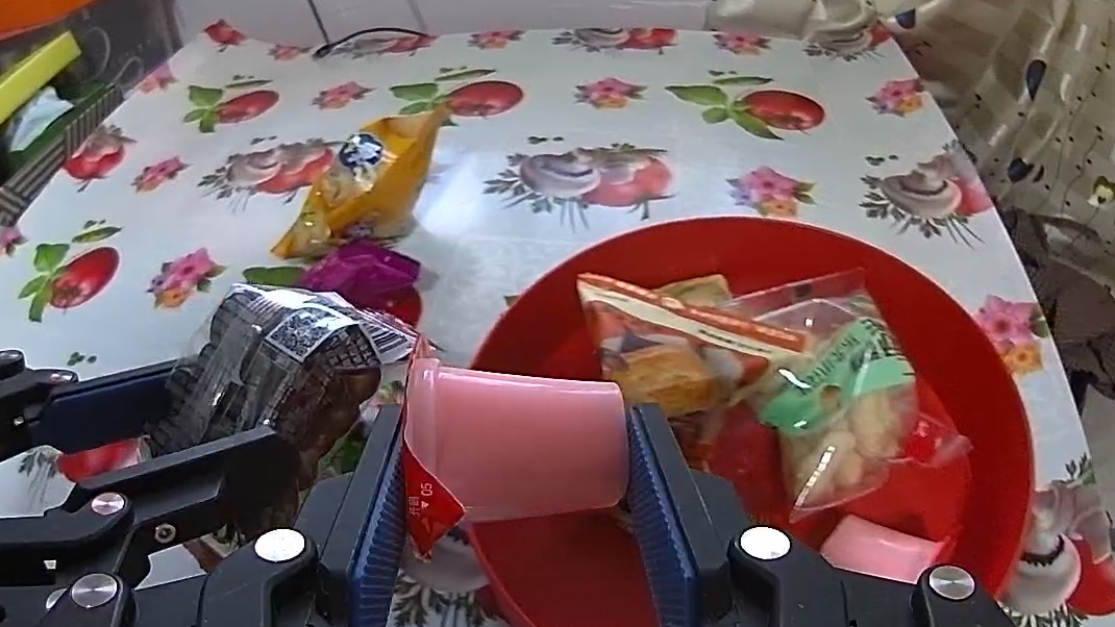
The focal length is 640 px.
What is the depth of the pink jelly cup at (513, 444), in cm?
11.8
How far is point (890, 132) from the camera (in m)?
0.42
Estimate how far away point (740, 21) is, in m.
0.59
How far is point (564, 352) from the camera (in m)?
0.28
